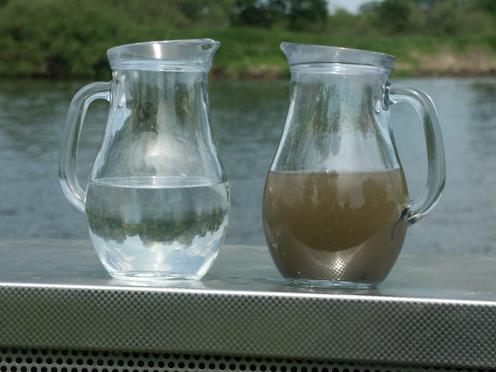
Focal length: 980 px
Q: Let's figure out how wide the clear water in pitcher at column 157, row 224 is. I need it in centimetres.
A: Around 11.7 cm, I'd say.
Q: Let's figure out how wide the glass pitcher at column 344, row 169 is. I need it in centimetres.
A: Around 14.4 cm, I'd say.
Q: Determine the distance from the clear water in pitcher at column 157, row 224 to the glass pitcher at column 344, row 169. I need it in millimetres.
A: 160 mm or so.
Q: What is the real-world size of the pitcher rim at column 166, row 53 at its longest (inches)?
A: Best guess, 3.7 in.
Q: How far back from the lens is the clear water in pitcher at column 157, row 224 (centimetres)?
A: 80.9 cm.
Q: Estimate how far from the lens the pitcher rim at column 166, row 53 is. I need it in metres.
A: The depth is 0.832 m.
